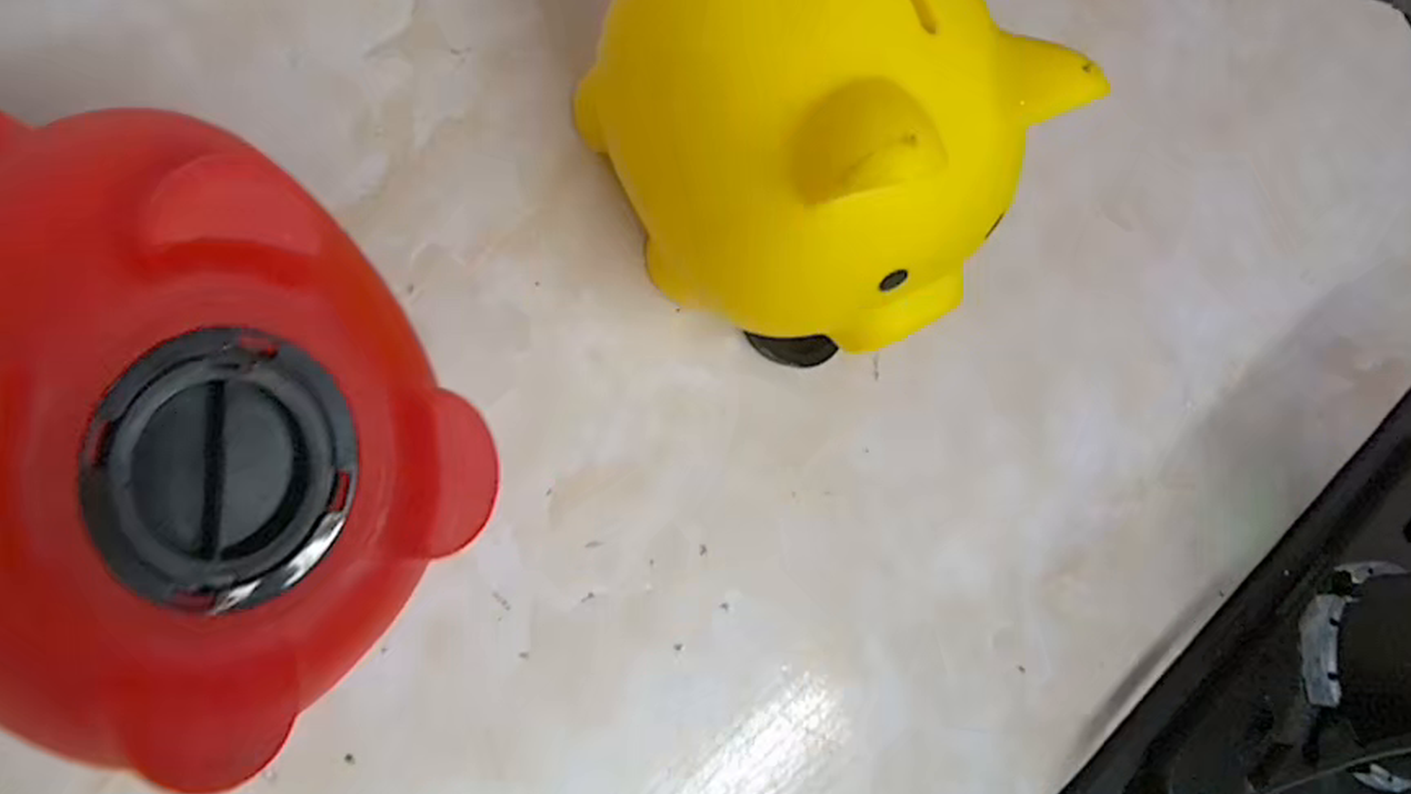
Q: Suppose the black round plug gets the label 'smaller item' and the red piggy bank gets 'larger item'. Is that labeling mistaken?
A: no
Q: In standard image coordinates, is the x value of the red piggy bank less than half the image width?
A: yes
Q: Which side, left or right, should the arm veer to deliberately nudge the black round plug?
A: left
Q: If a pan meant to centre the red piggy bank went the right way but far too far, which edge of the view would the red piggy bank drift toward, right or left?
A: right
